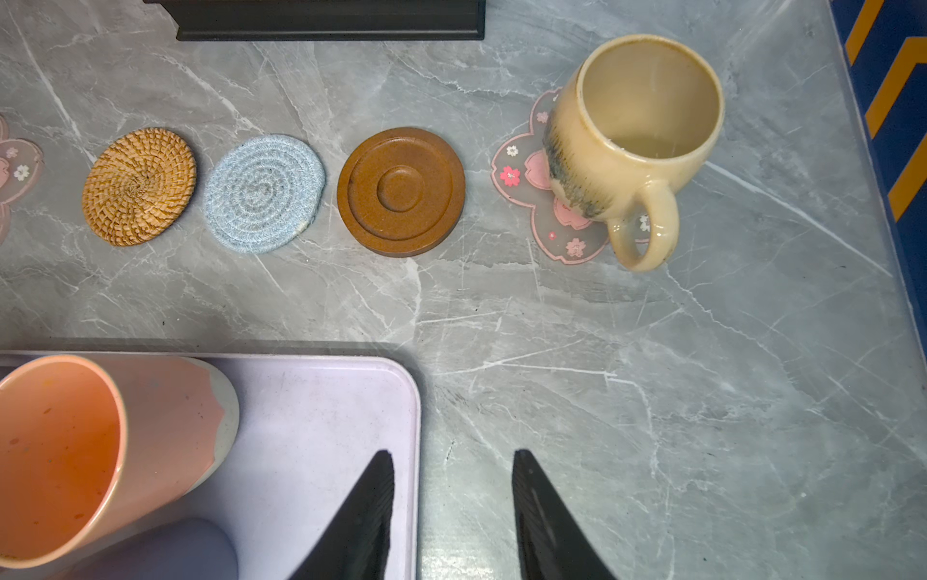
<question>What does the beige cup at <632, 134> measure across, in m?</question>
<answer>Probably around 0.091 meters.</answer>
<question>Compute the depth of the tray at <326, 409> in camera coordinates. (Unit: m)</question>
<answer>0.246 meters, roughly.</answer>
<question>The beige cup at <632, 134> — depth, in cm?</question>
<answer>I'd estimate 25.9 centimeters.</answer>
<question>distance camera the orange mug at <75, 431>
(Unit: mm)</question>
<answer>204 millimeters.</answer>
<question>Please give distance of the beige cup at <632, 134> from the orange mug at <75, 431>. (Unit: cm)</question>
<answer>43.2 centimeters</answer>
